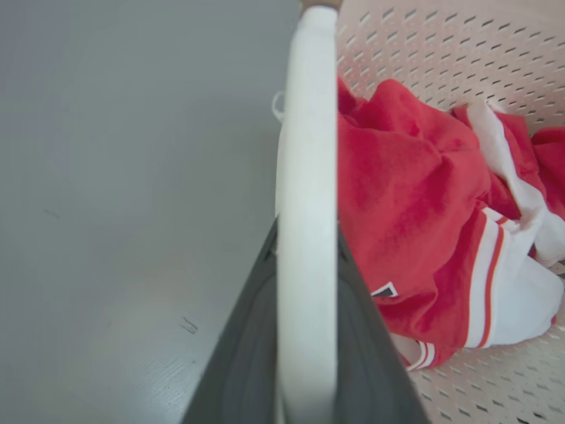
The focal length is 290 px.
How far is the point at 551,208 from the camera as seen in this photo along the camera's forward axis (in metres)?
0.171

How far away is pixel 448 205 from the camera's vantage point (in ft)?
0.336

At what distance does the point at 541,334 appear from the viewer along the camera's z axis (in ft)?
0.595

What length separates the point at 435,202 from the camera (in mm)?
102

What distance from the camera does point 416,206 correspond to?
105 millimetres

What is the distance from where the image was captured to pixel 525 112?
0.184 metres

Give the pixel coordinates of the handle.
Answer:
(305, 177)

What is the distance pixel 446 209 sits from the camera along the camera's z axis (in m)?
0.103
